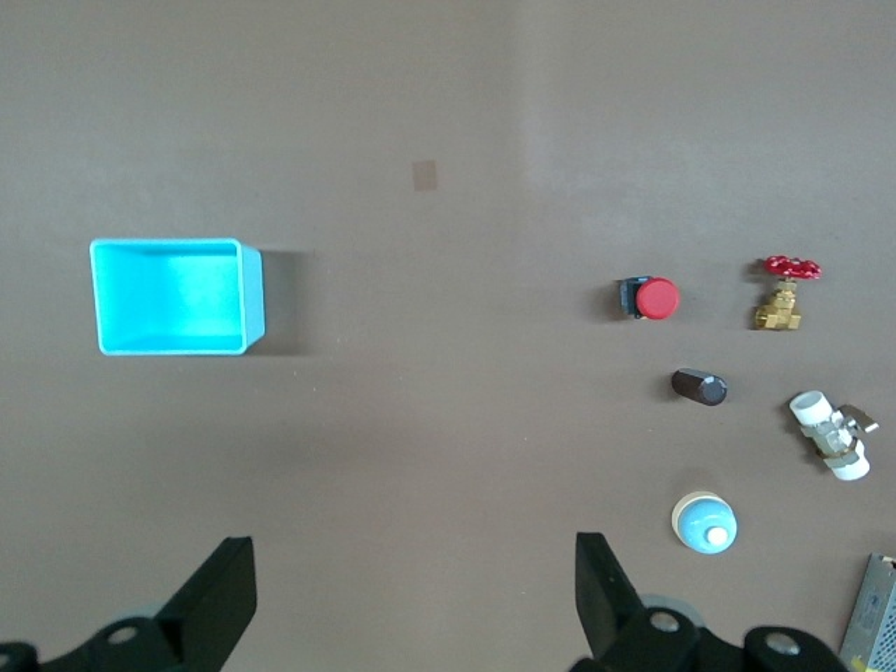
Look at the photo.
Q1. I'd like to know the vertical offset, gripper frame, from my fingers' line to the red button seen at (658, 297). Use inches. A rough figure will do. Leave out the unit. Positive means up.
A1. 3

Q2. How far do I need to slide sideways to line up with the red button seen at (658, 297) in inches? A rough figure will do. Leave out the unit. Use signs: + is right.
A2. 8

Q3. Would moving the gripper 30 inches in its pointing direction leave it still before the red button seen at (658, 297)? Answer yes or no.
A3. no

